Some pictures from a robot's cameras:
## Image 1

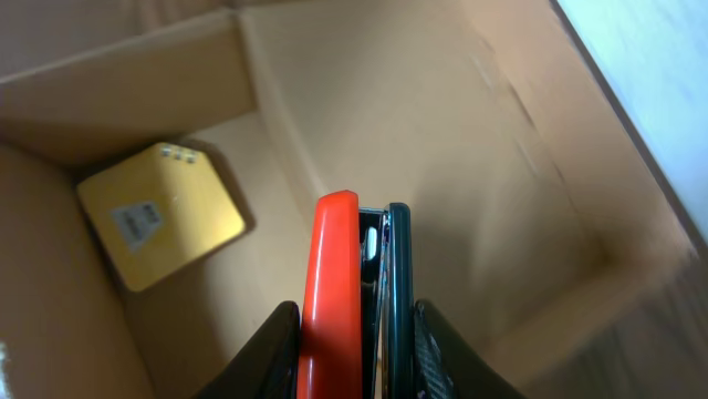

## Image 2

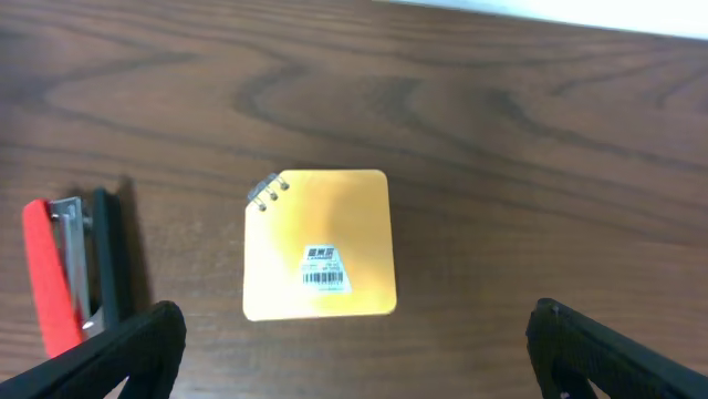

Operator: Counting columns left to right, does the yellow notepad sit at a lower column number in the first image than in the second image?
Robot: yes
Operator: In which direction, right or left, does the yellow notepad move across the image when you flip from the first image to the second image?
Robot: right
